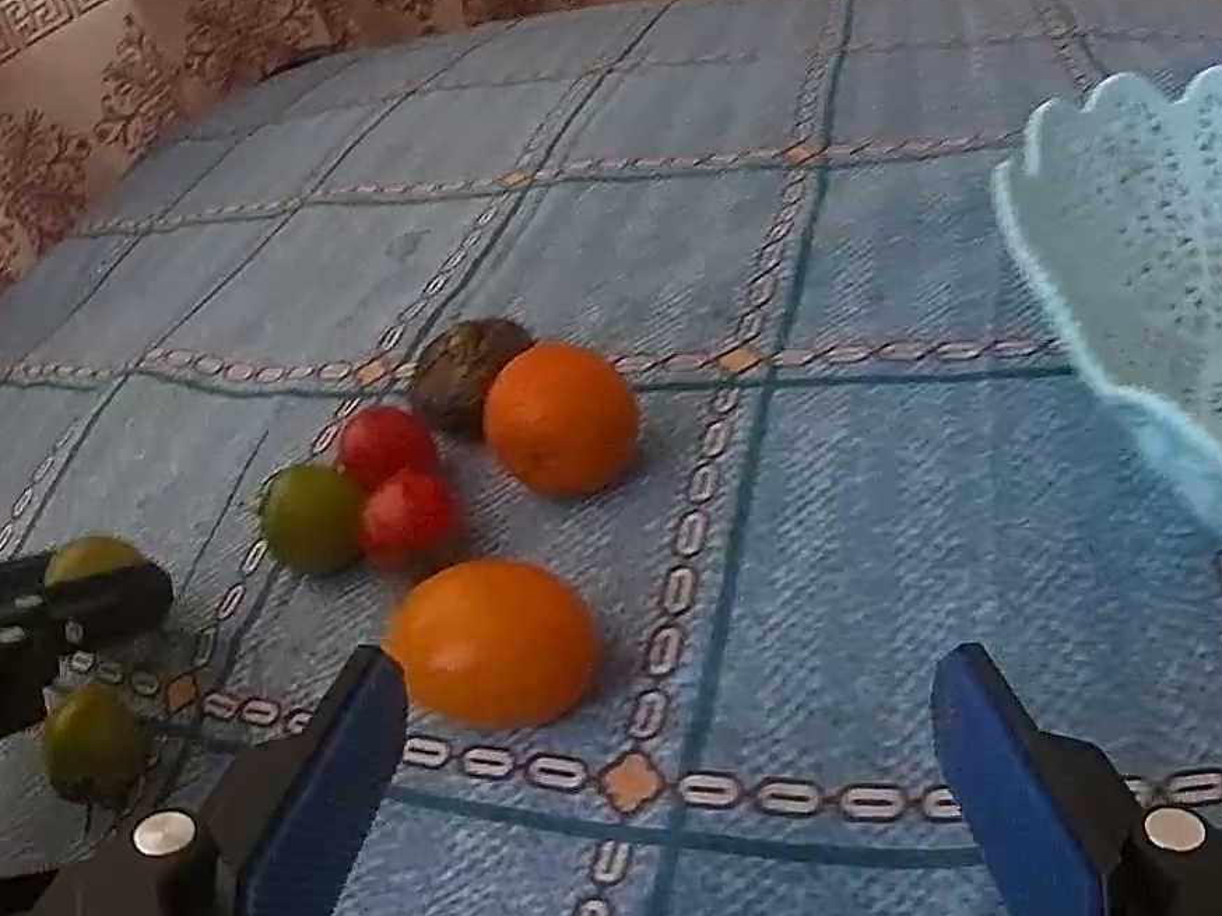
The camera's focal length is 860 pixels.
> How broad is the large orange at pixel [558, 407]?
0.04 m, roughly.
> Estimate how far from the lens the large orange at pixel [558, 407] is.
Looks like 0.20 m.
